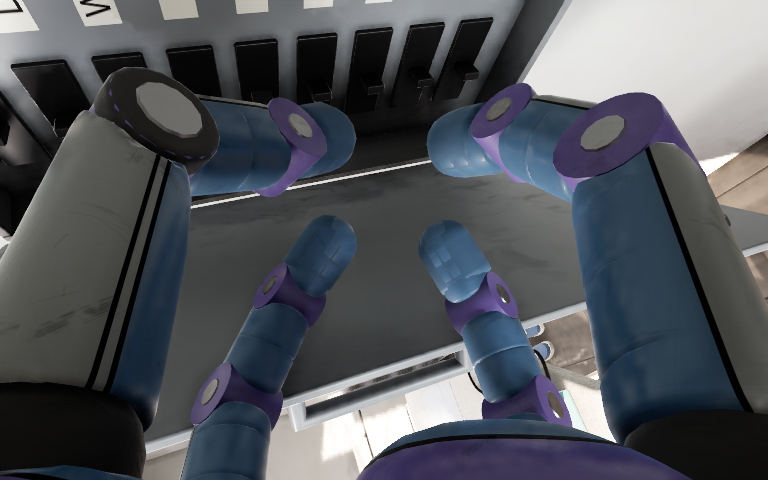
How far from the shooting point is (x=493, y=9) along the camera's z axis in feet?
1.448

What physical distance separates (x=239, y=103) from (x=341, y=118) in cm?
4.2

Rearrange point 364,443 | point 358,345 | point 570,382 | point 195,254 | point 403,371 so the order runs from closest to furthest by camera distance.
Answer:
1. point 358,345
2. point 195,254
3. point 570,382
4. point 364,443
5. point 403,371

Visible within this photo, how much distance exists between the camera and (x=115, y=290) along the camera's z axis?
0.061 m

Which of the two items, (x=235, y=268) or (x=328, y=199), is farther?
(x=328, y=199)

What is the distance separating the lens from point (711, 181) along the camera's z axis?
53.32 inches

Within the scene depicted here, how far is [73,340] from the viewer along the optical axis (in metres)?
0.054

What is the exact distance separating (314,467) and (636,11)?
3841 mm

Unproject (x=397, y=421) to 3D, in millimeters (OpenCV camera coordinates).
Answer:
(96, 1291, 3321)

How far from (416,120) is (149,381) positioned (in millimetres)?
536

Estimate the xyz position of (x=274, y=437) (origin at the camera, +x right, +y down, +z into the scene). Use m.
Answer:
(-0.873, 1.575, 3.724)

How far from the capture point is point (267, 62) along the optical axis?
0.402 meters

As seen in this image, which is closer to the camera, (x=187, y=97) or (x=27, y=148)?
(x=187, y=97)

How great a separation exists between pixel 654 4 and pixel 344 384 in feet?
2.010

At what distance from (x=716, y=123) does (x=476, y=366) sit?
3.661 feet

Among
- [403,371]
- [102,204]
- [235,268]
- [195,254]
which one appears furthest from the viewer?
[403,371]

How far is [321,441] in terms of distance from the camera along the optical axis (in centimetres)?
377.1

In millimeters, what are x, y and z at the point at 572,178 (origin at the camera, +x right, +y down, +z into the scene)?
(36, -12, 89)

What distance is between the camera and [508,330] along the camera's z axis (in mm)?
162

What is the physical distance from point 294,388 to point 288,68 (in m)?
0.326

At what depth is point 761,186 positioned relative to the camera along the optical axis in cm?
123.1

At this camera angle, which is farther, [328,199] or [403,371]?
[403,371]

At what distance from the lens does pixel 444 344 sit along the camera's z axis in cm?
20.0
